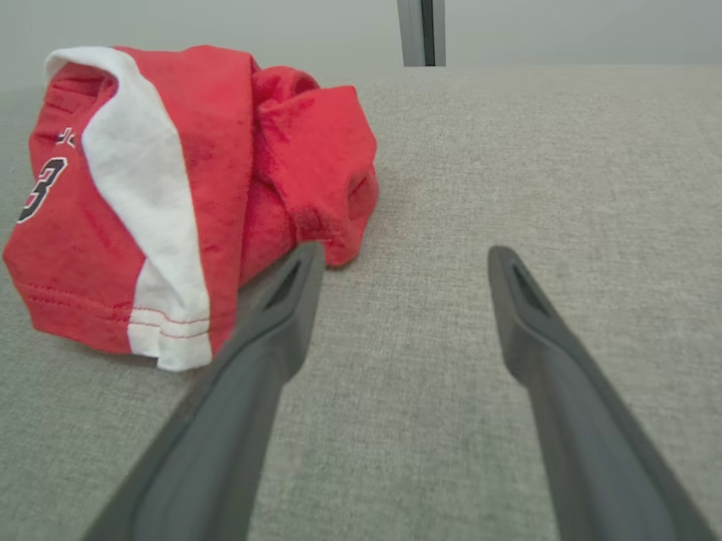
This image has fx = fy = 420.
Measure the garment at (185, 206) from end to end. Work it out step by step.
Physical size ≈ 13.7 cm
Edge pixels: (33, 172), (359, 245)
Size in pixels = √((359 − 33)² + (245 − 172)²) = 334 px
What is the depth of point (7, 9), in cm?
73.0
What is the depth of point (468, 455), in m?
0.126
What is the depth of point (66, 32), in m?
0.744
